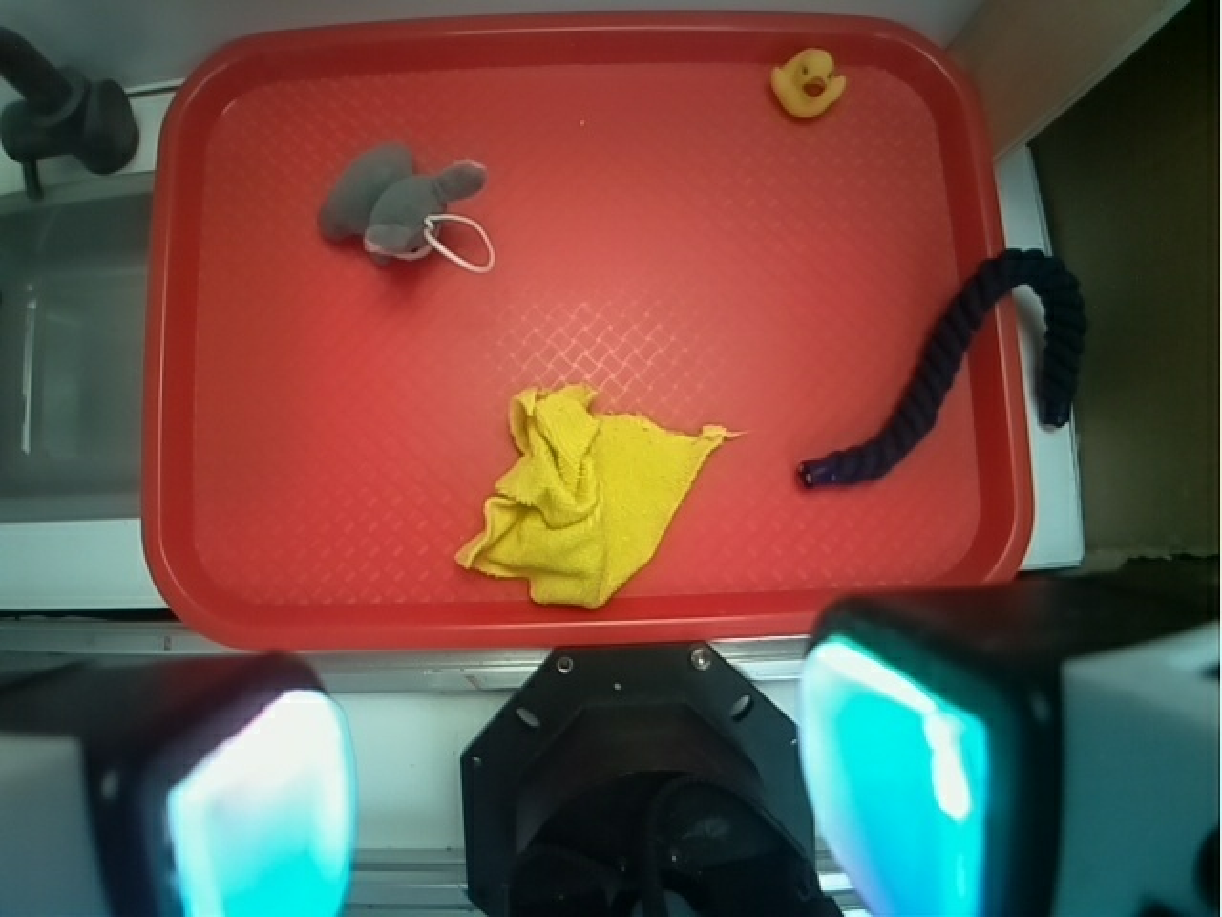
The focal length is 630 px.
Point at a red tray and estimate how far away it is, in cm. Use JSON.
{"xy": [575, 612], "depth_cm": 28.6}
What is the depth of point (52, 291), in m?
0.311
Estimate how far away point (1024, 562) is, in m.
0.303
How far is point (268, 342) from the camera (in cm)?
30.0
